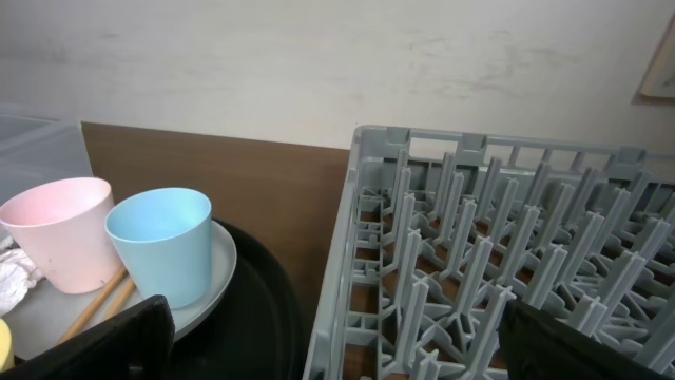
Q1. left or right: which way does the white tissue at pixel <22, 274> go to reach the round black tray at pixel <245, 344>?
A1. right

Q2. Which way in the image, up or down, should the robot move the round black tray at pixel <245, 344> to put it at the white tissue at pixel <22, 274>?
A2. up

